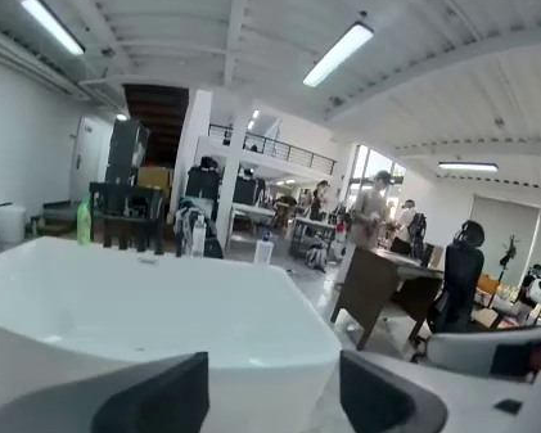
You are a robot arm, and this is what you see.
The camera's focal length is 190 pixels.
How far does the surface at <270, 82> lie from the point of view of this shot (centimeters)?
That's 286.8cm.
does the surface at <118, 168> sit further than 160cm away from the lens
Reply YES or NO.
YES
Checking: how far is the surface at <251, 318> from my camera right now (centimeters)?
It's about 85.1cm away.
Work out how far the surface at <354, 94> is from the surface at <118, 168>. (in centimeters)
I get 375.0cm.
